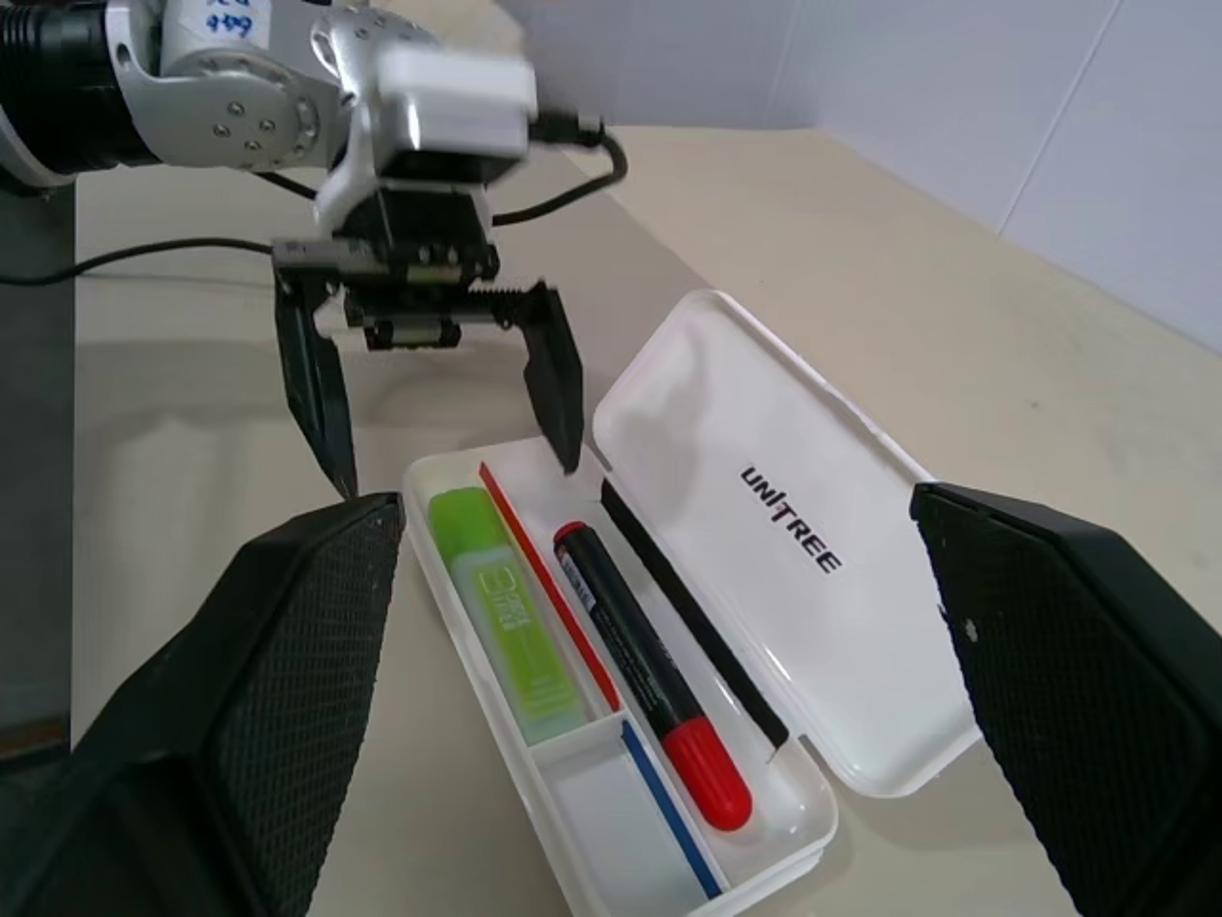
Question: Would a coin placed midway between the red marker at (694, 746) and the lime-green marker at (468, 530) be on the left of the lime-green marker at (468, 530) in the photo?
(A) no
(B) yes
Answer: (A) no

Question: If the photo is revealed on screen with an upward wipe, which of the lime-green marker at (468, 530) or the red marker at (694, 746) shows up first?
(A) the lime-green marker
(B) the red marker
Answer: (B) the red marker

Question: If a robot mixed up left and right and fetched what it thought was the right one of the lime-green marker at (468, 530) and the red marker at (694, 746) in this image, which would it bring, the red marker at (694, 746) or the lime-green marker at (468, 530)?
(A) the lime-green marker
(B) the red marker
Answer: (A) the lime-green marker

